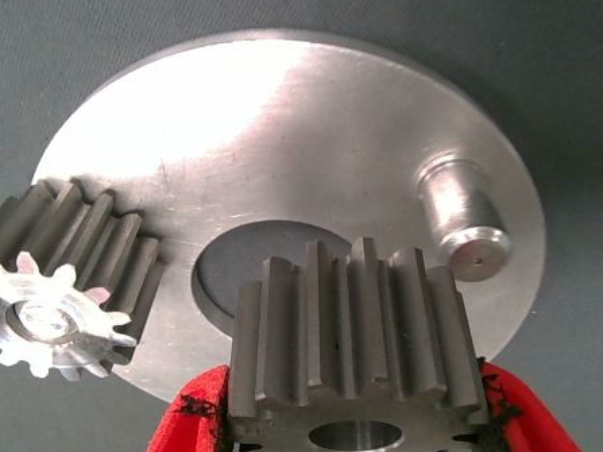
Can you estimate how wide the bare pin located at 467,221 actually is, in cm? 1.4 cm
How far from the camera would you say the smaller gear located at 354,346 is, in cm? 7.7 cm
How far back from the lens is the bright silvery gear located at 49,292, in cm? 10.6 cm
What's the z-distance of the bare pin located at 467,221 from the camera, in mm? 101 mm
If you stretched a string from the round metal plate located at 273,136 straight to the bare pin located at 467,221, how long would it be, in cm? 4.5 cm
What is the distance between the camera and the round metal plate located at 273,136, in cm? 11.4 cm
